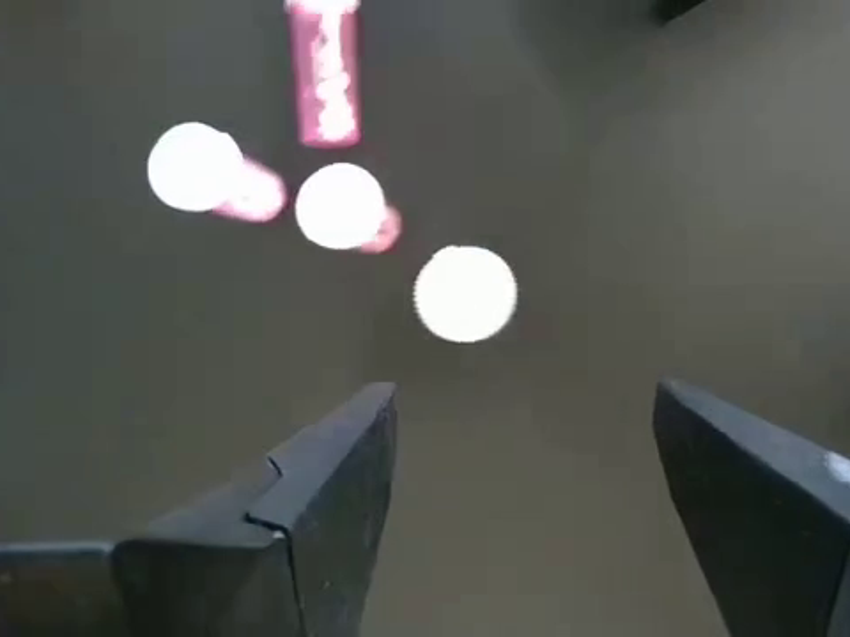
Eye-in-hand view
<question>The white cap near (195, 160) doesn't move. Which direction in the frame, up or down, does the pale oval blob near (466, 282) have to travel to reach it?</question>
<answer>Up.</answer>
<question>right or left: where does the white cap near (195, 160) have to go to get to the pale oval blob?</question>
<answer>Right.</answer>
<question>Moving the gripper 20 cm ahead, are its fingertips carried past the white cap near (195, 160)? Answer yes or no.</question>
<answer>Yes.</answer>
